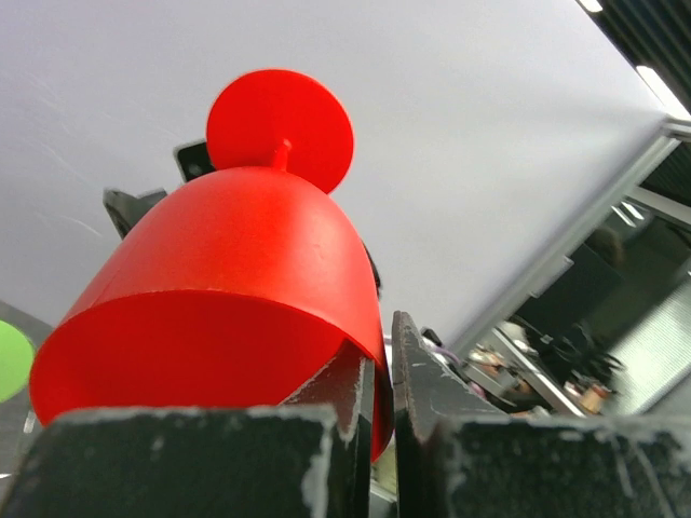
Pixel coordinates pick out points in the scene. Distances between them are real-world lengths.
> Based on this photo, what's the distance between the spot at (638, 381) and the spot at (105, 436)?
About 478.3cm.
> Between the spot at (680, 41) and the spot at (412, 77), what's the distance?
About 255.1cm.
> Need to know the nearer one: the spot at (571, 26) or the spot at (105, 436).
The spot at (105, 436).
> how far the spot at (262, 236) from the spot at (186, 135)
About 68.5cm.
